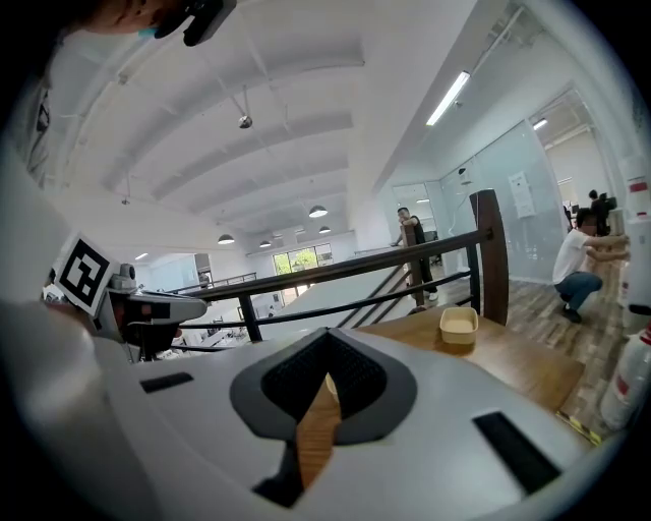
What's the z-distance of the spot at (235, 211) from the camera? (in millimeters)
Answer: Roughly 5162 millimeters from the viewpoint.
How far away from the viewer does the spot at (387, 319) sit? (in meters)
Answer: 2.119 meters from the camera.
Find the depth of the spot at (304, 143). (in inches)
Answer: 122.8 inches from the camera.
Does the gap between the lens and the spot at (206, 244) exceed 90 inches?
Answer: Yes
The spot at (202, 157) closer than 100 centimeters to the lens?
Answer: No
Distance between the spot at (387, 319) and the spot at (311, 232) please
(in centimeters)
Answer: Straight line: 445.3 centimeters.
